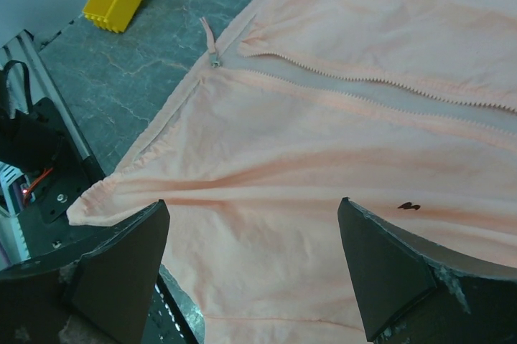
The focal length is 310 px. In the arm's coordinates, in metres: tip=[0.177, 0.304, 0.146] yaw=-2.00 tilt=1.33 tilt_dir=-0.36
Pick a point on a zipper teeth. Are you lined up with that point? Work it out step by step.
Zipper teeth: at (480, 104)
Where the gripper would land, going straight down: (298, 252)
Gap right in the image: about 0.165 m
Gap up in the image: about 0.115 m
Image right, in the arm's axes = (cos(yaw), sin(yaw)) = (cos(-2.00), sin(-2.00)) = (-0.416, -0.909)
Image up, in the arm's axes = (-sin(yaw), cos(yaw)) = (0.909, -0.416)
Move = gap right * image right + gap up * image up = 0.165 * (-0.416, -0.909) + 0.115 * (0.909, -0.416) = (0.036, -0.198) m
Target = tip + move = (0.177, 0.304) + (0.036, -0.198) = (0.213, 0.106) m
Distance to move = sqrt(0.036^2 + (-0.198)^2) = 0.201 m
Lined up (within 0.02 m)? 0.201 >= 0.02, so no
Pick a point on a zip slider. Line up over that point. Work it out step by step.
Zip slider: at (214, 59)
Where the gripper would land, going straight down: (298, 252)
Gap right in the image: about -0.089 m
Gap up in the image: about 0.240 m
Image right, in the arm's axes = (cos(yaw), sin(yaw)) = (cos(-2.00), sin(-2.00)) = (-0.416, -0.909)
Image up, in the arm's axes = (-sin(yaw), cos(yaw)) = (0.909, -0.416)
Move = gap right * image right + gap up * image up = -0.089 * (-0.416, -0.909) + 0.240 * (0.909, -0.416) = (0.255, -0.019) m
Target = tip + move = (0.177, 0.304) + (0.255, -0.019) = (0.432, 0.285) m
Distance to move = sqrt(0.255^2 + (-0.019)^2) = 0.256 m
Already lined up (within 0.02 m)? 0.256 >= 0.02, so no
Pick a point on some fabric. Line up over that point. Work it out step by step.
Fabric: at (261, 146)
Where the gripper would land, going straight down: (298, 252)
Gap right in the image: about -0.031 m
Gap up in the image: about 0.106 m
Image right, in the arm's axes = (cos(yaw), sin(yaw)) = (cos(-2.00), sin(-2.00)) = (-0.416, -0.909)
Image up, in the arm's axes = (-sin(yaw), cos(yaw)) = (0.909, -0.416)
Move = gap right * image right + gap up * image up = -0.031 * (-0.416, -0.909) + 0.106 * (0.909, -0.416) = (0.109, -0.016) m
Target = tip + move = (0.177, 0.304) + (0.109, -0.016) = (0.286, 0.288) m
Distance to move = sqrt(0.109^2 + (-0.016)^2) = 0.110 m
Already lined up (within 0.02 m)? 0.110 >= 0.02, so no
